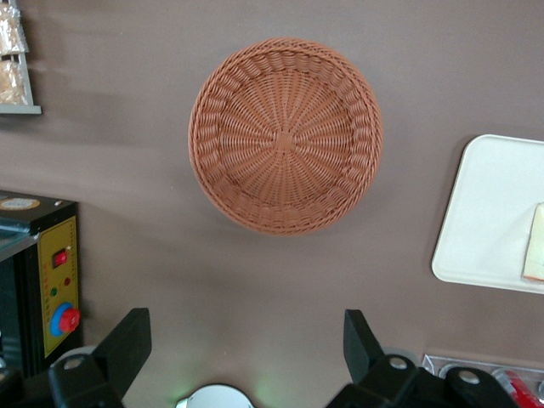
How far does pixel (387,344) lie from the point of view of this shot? 65 cm
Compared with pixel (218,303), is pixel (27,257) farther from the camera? no
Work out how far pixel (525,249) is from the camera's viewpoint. 58 cm
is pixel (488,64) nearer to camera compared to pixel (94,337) yes
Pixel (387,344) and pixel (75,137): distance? 70 cm
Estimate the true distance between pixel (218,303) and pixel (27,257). 32 cm
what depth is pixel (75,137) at 56 cm
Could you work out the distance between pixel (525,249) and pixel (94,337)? 85 cm
